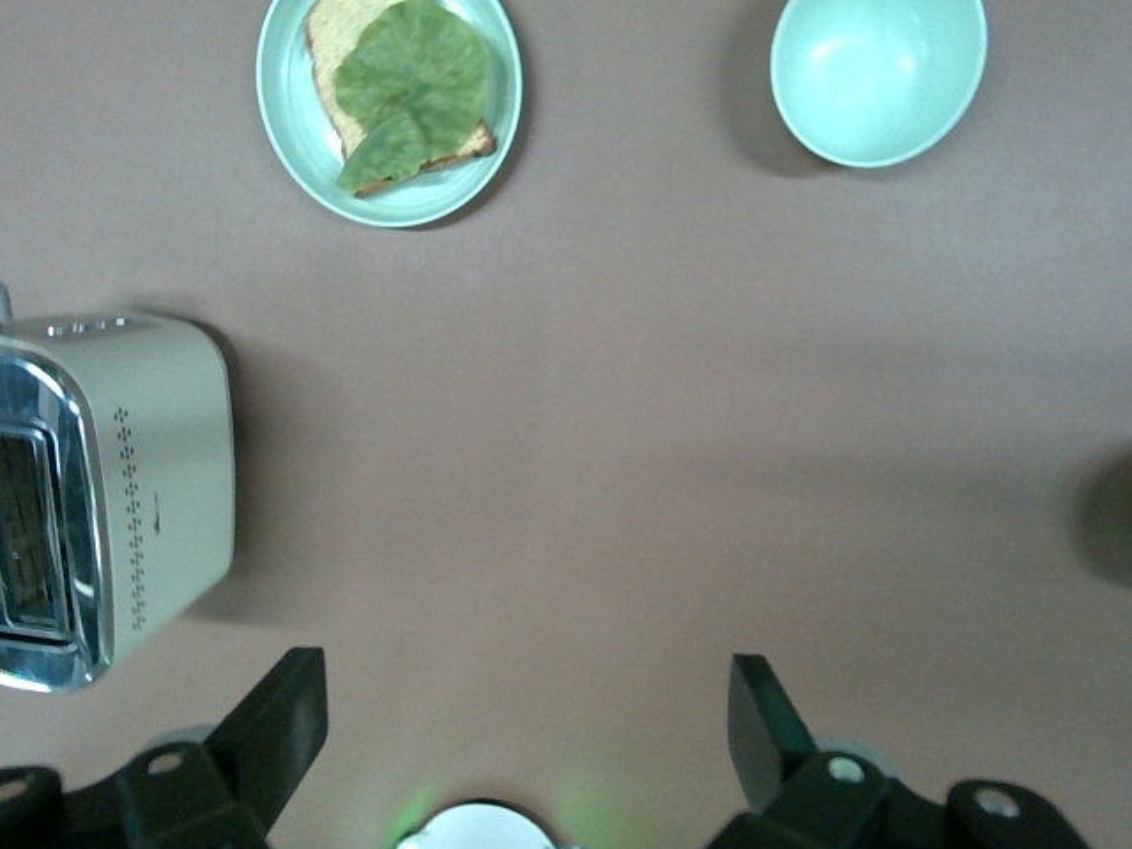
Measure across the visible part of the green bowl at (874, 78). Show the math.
Actual span ≈ 13.1 cm
Edge pixels: (772, 84), (979, 84)
Apparent span = 979 - 772 = 207 px
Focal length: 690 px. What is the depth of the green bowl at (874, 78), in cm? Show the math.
Depth = focal length × actual span / apparent span = 690 × 13.1 / 207 = 43.7 cm
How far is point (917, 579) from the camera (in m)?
0.594
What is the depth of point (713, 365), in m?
0.559
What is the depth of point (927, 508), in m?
0.576
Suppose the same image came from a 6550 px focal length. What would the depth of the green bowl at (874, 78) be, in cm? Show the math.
Depth = focal length × actual span / apparent span = 6550 × 13.1 / 207 = 414.5 cm
